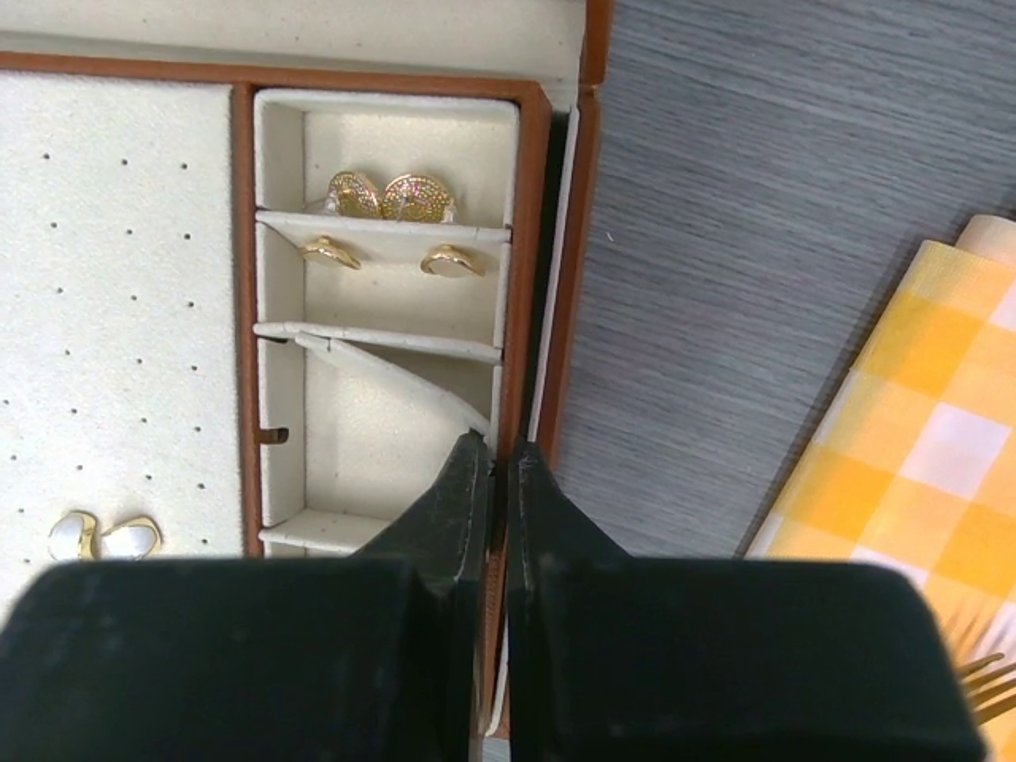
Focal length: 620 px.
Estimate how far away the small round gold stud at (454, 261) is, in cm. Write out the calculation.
Physical size ≈ 1.2 cm
Opposite edges: (421, 261), (477, 261)
Size in the image = 477 - 421 = 56 px
Depth = focal length * physical size / size in the image = 620 * 1.2 / 56 = 13.3 cm
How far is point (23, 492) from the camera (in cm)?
15.0
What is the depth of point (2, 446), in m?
0.148
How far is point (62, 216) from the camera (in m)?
0.133
